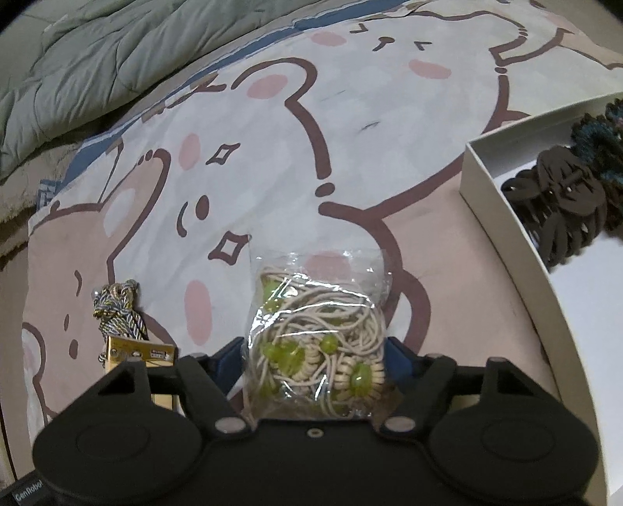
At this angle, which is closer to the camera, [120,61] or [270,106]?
[270,106]

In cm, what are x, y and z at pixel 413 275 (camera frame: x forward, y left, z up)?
(16.8, -5.7, -0.3)

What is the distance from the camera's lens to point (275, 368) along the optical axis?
118mm

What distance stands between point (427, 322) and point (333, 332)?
6.6cm

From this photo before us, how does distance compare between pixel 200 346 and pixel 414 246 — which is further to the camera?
pixel 200 346

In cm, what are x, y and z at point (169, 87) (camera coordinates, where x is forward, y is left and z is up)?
(37.1, 25.1, 30.9)

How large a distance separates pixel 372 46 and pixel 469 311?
28.6 centimetres

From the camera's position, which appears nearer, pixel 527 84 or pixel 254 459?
pixel 254 459

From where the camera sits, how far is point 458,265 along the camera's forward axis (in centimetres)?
16.2

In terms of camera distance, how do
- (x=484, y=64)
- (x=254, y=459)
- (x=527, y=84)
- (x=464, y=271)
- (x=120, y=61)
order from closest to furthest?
1. (x=254, y=459)
2. (x=464, y=271)
3. (x=527, y=84)
4. (x=484, y=64)
5. (x=120, y=61)

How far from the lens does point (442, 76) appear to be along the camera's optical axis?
210mm

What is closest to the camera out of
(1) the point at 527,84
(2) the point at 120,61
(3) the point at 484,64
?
(1) the point at 527,84

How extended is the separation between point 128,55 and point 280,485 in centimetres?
61.3

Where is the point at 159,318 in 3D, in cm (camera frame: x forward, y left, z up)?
(21.3, 13.2, -4.1)

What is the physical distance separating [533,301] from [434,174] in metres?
0.109

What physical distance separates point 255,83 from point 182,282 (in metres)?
0.223

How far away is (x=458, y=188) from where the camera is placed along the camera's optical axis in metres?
0.176

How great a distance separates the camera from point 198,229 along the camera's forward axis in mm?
224

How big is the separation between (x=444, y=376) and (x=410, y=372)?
0.024m

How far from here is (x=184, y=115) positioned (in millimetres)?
278

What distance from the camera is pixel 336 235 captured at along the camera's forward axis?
188 mm

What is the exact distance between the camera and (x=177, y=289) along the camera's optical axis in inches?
8.43

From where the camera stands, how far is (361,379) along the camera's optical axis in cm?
11.7
